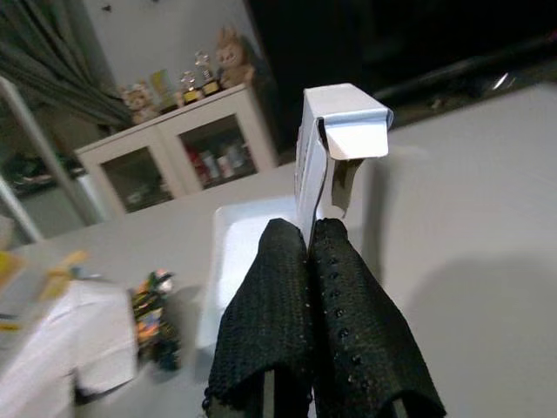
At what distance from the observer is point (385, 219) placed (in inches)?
14.82

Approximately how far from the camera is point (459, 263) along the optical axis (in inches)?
10.79

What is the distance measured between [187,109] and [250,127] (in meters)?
0.205

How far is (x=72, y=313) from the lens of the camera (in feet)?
1.175

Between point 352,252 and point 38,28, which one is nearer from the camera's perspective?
point 352,252

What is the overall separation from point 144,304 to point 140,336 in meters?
0.047

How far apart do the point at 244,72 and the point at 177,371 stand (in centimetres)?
108.5

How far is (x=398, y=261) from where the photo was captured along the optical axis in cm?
30.4

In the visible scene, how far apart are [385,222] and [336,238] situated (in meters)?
0.304

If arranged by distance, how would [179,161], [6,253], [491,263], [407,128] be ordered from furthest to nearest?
[179,161], [407,128], [491,263], [6,253]

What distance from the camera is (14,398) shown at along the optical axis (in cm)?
28.2

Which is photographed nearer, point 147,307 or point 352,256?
point 352,256

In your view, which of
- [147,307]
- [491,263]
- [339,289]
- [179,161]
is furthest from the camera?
[179,161]

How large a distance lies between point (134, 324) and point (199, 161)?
96.2cm

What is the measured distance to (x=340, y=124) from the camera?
9.3 cm

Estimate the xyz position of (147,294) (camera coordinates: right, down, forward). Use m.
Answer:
(-0.135, 0.094, 0.361)

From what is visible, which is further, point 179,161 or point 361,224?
point 179,161

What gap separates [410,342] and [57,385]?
31.7 centimetres

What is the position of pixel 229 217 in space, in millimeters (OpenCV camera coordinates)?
(-47, 13, 342)

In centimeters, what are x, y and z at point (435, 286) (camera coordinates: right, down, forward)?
(11.9, 6.1, 26.2)

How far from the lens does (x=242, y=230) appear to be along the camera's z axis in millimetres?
330

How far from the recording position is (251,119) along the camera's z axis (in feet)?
3.682

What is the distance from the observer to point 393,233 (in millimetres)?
346
